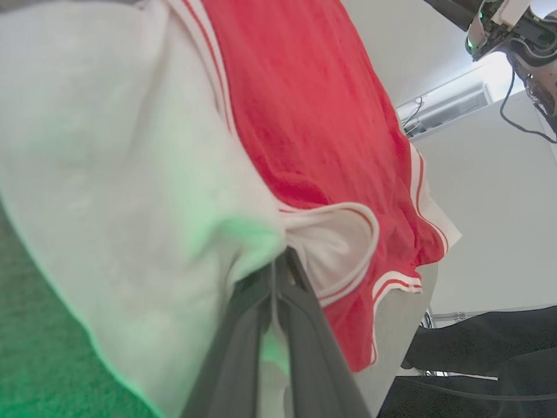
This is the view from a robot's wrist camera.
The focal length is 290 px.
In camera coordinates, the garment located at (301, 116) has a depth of 15.1 centimeters.
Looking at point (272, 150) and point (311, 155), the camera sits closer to point (272, 150).
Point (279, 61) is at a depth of 14.9 centimeters.
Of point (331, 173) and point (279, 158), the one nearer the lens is point (279, 158).
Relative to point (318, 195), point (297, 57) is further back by 2.3 centimeters.
